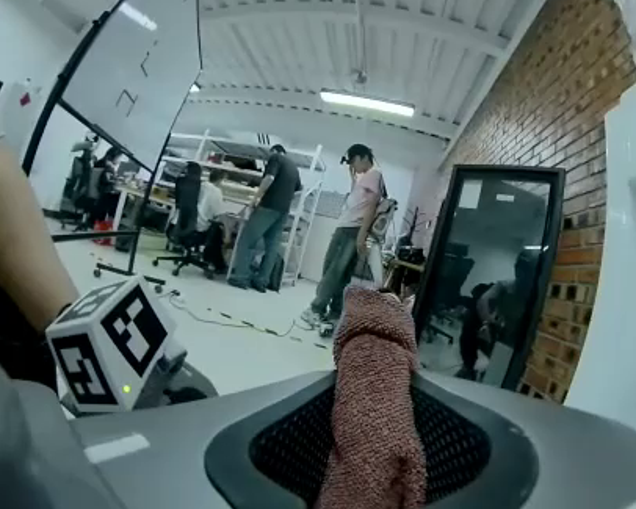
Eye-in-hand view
The direct distance between the surface at x=392, y=453 and the surface at x=361, y=418 works out to 1.6cm.
The surface at x=292, y=74 is at a depth of 314.5cm.
Relative to the camera, the surface at x=209, y=387 sits at a depth of 23.2cm.
From the lens, the surface at x=553, y=132 is about 61.9cm away.
